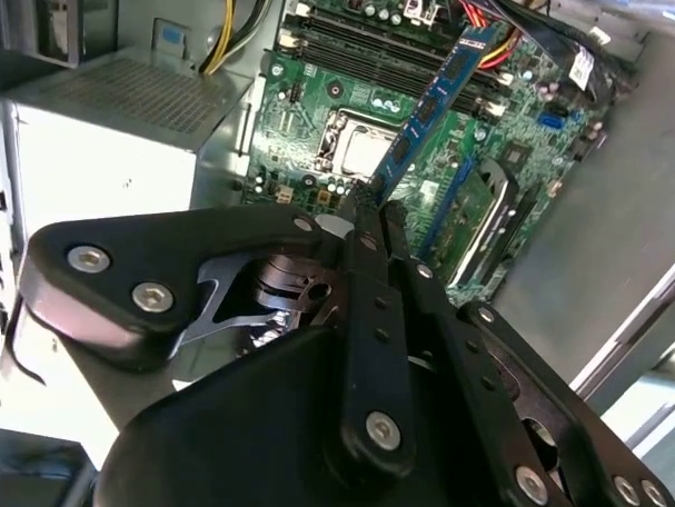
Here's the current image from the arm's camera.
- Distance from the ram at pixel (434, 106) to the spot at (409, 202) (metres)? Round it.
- Around 0.21m.
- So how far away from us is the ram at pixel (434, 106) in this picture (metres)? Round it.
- Around 0.15m.
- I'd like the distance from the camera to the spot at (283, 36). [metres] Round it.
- Around 0.28m.
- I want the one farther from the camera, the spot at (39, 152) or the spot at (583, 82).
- The spot at (583, 82).
